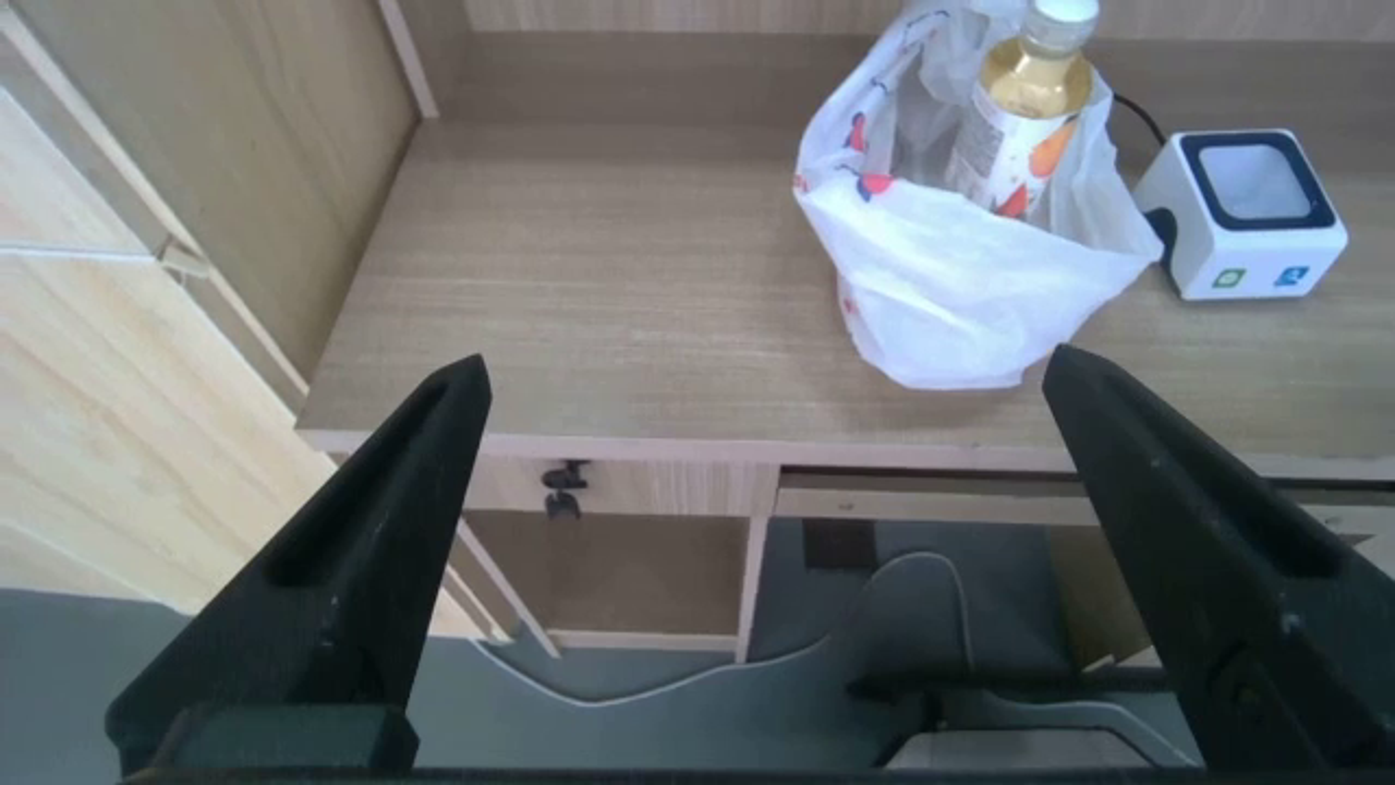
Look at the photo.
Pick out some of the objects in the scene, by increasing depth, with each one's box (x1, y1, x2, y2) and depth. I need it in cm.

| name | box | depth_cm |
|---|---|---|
| white plastic bag | [796, 0, 1162, 388] | 42.4 |
| bottle with white cap | [946, 0, 1099, 218] | 45.2 |

